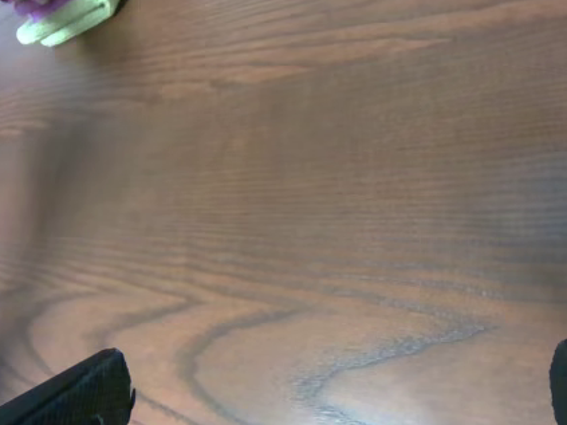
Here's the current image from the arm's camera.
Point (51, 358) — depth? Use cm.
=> 37.9 cm
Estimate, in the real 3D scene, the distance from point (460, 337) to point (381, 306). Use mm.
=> 46 mm
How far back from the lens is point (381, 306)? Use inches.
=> 9.3 in
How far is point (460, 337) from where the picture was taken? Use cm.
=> 20.9 cm
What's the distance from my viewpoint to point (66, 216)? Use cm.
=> 44.0 cm
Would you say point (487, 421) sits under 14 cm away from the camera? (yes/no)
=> no
